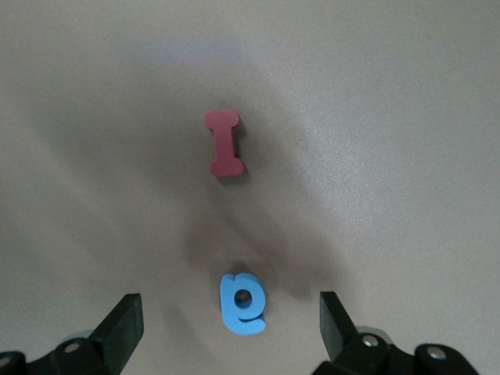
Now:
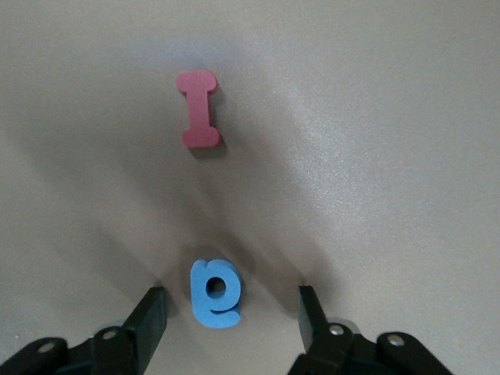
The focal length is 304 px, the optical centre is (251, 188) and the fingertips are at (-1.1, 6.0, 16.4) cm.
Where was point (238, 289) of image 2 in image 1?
[262, 300]
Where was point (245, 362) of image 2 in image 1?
[270, 364]
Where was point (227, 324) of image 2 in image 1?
[254, 331]
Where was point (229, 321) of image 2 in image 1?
[255, 328]
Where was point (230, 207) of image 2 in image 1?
[253, 226]
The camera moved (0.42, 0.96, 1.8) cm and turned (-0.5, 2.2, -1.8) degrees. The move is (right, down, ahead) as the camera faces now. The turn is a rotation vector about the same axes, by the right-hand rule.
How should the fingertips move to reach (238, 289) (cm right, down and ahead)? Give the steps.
Match in image 1: (262, 300)
Lens distortion: small
With the camera's turn undone = (262, 300) rotated by (0.5, -2.2, 1.8) degrees = (247, 297)
Parallax in x = 247 − 238 = 9 px, too small to triangulate
Depth ≈ 14.1 cm
Right of the camera = (x − centre x) × depth ÷ focal length = (238 − 251) × 14.1 ÷ 304 = -0.6 cm
Down from the camera = (y − centre y) × depth ÷ focal length = (289 − 188) × 14.1 ÷ 304 = 4.7 cm
Offset = (right, down, depth) − fingertips = (-0.6, 4.7, 14.1) − (-1.1, 6.0, 16.4) = (0.5, -1.3, -2.3) cm
Is that point where the fingertips would close? maybe
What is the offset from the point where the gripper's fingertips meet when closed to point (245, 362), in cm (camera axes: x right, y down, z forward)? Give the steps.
Match in image 1: (270, 364)
Lens distortion: small
With the camera's turn undone = (270, 364) rotated by (0.5, -2.2, 1.8) degrees = (253, 361)
Parallax in x = 253 − 245 = 8 px, too small to triangulate
Depth ≈ 15.8 cm
Right of the camera = (x − centre x) × depth ÷ focal length = (245 − 251) × 15.8 ÷ 304 = -0.3 cm
Down from the camera = (y − centre y) × depth ÷ focal length = (362 − 188) × 15.8 ÷ 304 = 9.0 cm
Offset = (right, down, depth) − fingertips = (-0.3, 9.0, 15.8) − (-1.1, 6.0, 16.4) = (0.8, 3.0, -0.6) cm
Is that point where the fingertips would close? no
